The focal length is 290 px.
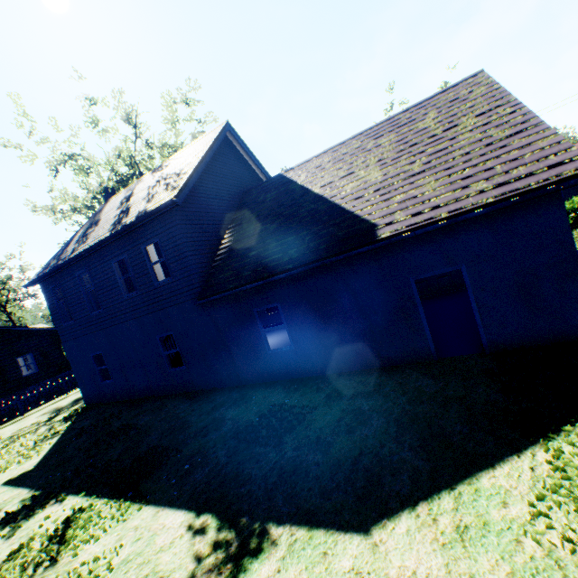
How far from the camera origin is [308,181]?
37.8 feet

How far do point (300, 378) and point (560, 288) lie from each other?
272 inches

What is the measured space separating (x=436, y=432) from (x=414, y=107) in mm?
11137

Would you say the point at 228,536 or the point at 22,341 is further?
the point at 22,341

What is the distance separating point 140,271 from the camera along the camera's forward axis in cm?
1154

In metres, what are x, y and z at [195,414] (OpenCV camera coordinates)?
(-2.99, 4.00, 9.23)

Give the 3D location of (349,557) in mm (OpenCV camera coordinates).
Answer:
(718, 3165, 3404)

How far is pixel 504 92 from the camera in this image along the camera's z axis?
8.42 m

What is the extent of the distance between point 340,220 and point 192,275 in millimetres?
5526

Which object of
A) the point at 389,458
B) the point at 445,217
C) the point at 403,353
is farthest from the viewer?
the point at 403,353

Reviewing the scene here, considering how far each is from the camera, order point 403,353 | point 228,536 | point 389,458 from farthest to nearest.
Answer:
point 403,353 → point 389,458 → point 228,536

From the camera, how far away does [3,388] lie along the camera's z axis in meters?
21.2

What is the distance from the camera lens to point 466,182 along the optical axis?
273 inches

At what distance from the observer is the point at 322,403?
7.25 meters

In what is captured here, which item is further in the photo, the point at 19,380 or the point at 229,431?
the point at 19,380

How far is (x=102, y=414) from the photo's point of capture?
41.5ft

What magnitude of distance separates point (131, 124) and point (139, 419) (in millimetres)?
24723

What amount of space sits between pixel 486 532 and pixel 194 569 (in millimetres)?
3696

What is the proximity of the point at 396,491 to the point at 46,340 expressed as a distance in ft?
97.6

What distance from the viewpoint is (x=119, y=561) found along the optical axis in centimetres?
445

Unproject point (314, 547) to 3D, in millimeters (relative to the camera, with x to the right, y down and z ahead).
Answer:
(326, 3277, 3660)

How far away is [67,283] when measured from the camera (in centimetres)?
1380

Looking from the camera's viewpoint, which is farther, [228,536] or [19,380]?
[19,380]
